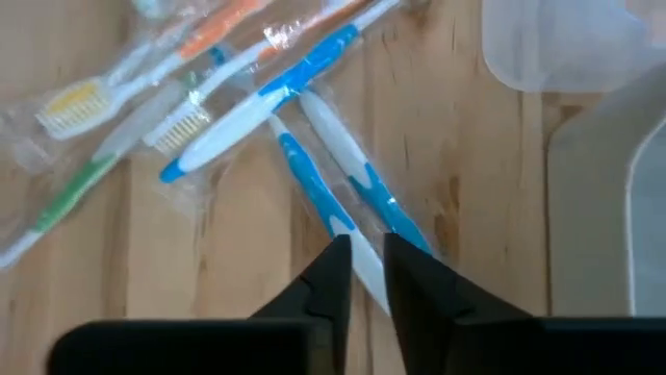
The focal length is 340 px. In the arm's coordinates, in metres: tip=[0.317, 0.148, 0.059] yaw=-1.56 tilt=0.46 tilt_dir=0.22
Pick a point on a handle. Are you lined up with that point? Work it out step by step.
Handle: pixel (346, 150)
Where the gripper would land: (373, 235)
Error right in the picture ~ -0.014 m
Error up in the picture ~ 0.043 m
Picture right, in the arm's axes = (cos(yaw), sin(yaw)) = (cos(-1.56), sin(-1.56)) = (0.011, -1.000)
Picture up, in the arm's axes = (-sin(yaw), cos(yaw)) = (1.000, 0.011)
Move = error right * picture right + error up * picture up = -0.014 * (0.011, -1.000) + 0.043 * (1.000, 0.011) = (0.043, 0.014) m
Target = tip + move = (0.317, 0.148) + (0.043, 0.014) = (0.360, 0.162) m
Length of the move = sqrt(0.043**2 + 0.014**2) = 0.045 m
Lined up (within 0.02 m)? 0.045 >= 0.02, so no
